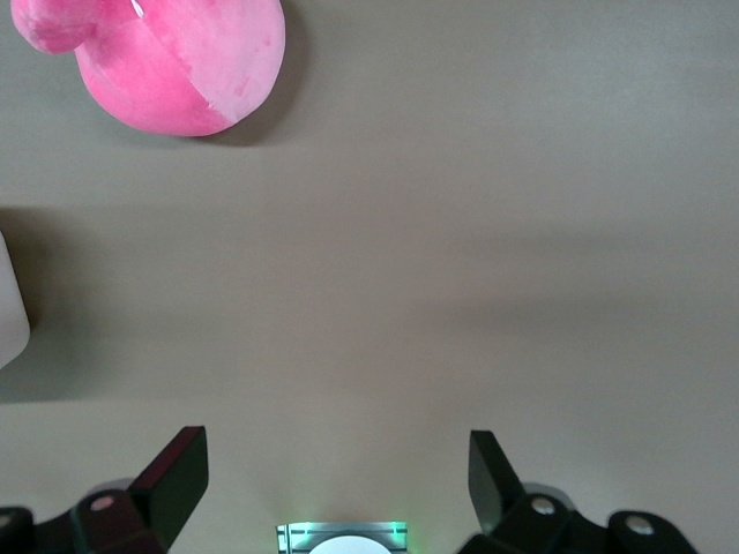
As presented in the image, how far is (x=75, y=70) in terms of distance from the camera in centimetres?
46.8

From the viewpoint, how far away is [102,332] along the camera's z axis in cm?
55.8

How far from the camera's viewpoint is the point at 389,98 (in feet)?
1.577

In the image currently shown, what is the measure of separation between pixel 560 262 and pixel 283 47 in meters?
0.388

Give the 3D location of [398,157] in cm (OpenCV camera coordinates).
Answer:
(3.0, -13.5, 49.9)

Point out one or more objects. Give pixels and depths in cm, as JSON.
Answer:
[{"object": "toy", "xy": [173, 58], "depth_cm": 33.7}]

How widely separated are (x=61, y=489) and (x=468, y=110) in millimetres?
743

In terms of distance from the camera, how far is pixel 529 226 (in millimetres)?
524

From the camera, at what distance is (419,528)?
657mm

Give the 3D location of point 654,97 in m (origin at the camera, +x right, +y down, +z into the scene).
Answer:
(0.308, -0.198, 0.483)

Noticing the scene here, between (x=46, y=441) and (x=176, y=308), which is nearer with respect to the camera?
(x=176, y=308)

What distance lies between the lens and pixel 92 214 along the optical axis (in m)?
0.513

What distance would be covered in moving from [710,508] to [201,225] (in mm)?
811

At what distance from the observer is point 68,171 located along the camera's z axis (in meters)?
0.499

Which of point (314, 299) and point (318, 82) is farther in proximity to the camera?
point (314, 299)

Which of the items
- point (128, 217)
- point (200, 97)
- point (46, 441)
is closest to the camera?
point (200, 97)

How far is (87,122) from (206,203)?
15.0cm

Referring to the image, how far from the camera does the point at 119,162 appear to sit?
49.6 centimetres
